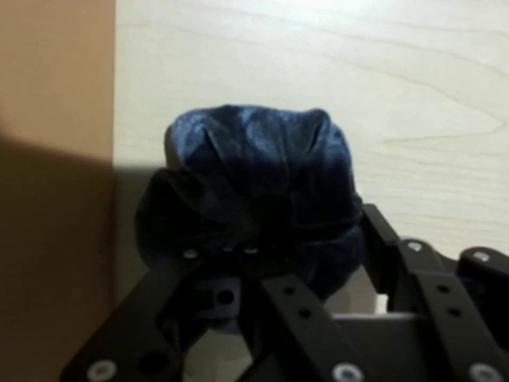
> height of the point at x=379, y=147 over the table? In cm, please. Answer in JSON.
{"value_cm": 0}
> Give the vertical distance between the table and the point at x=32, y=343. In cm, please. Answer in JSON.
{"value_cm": 4}
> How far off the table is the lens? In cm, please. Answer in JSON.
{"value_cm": 15}
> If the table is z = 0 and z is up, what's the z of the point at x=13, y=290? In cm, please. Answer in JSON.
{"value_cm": 5}
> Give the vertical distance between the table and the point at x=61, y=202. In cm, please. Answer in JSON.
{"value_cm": 3}
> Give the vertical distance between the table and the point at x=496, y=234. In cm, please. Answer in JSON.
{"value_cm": 0}
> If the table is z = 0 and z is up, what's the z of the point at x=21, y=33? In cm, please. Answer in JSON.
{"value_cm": 4}
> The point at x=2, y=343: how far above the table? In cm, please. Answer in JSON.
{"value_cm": 5}
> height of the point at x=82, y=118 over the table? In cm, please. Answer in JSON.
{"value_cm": 2}
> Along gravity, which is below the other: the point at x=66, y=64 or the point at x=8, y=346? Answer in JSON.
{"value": "point at x=66, y=64"}
